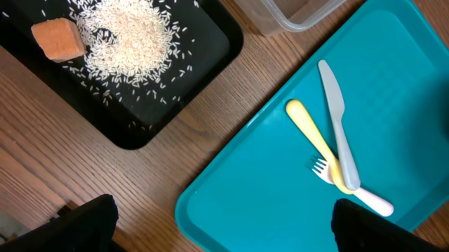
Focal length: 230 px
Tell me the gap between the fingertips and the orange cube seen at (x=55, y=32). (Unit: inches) The fingertips are 10.2 inches from the orange cube seen at (x=55, y=32).
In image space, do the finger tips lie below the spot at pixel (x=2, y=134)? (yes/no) Yes.
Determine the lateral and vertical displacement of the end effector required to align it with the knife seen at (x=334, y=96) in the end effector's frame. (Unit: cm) To line the gripper up with the knife seen at (x=334, y=96) in its own frame, it should move 14.3 centimeters to the right and 2.4 centimeters down.
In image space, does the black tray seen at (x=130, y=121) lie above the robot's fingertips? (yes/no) Yes.
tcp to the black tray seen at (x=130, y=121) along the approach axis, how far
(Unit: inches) About 7.3 inches along the axis.
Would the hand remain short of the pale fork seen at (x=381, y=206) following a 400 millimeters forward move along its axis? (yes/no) No.
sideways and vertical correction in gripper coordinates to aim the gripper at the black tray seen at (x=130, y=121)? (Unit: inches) The in-plane displacement from the gripper axis to the black tray seen at (x=130, y=121) amounts to 4.6 inches to the left and 1.8 inches down.
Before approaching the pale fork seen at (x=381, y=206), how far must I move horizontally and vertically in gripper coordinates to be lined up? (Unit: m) To center the pale fork seen at (x=381, y=206) on the tool axis, the gripper moves 0.233 meters to the right and 0.182 meters down.
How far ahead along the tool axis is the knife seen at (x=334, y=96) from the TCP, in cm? Close to 21.4 centimeters.
